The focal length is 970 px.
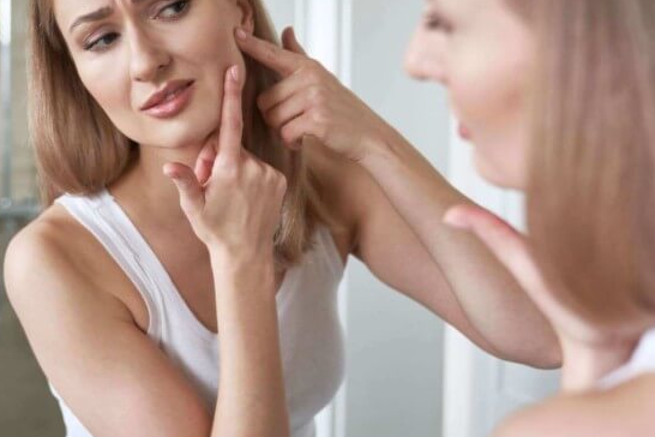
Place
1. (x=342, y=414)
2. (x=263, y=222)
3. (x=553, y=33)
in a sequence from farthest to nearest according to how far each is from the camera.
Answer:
1. (x=342, y=414)
2. (x=263, y=222)
3. (x=553, y=33)

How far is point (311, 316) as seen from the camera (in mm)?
886

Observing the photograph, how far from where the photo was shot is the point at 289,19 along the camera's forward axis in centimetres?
87

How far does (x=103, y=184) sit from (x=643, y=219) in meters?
0.52

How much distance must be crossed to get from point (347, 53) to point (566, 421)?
0.57m

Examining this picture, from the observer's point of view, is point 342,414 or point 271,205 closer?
point 271,205

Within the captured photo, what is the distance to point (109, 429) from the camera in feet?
2.49

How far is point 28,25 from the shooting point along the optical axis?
0.79 metres

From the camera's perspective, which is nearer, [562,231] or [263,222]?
[562,231]

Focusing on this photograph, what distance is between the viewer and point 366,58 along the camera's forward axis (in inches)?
35.4

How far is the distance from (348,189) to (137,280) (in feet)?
0.71

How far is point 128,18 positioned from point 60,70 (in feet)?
0.30

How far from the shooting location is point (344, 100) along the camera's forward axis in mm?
864

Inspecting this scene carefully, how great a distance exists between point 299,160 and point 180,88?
0.15 meters

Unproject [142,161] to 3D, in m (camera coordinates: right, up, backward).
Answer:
(-0.15, 0.05, -0.80)

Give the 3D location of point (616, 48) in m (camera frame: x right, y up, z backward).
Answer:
(0.11, 0.07, -0.38)

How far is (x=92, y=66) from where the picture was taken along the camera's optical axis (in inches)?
29.2

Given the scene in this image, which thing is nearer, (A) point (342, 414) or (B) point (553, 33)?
(B) point (553, 33)

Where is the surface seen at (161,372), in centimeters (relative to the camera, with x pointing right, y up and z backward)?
(-13, -12, -76)

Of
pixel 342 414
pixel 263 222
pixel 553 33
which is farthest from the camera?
pixel 342 414

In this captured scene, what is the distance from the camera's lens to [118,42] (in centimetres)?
73

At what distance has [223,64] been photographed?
775 millimetres

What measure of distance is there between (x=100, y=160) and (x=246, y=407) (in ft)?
0.78
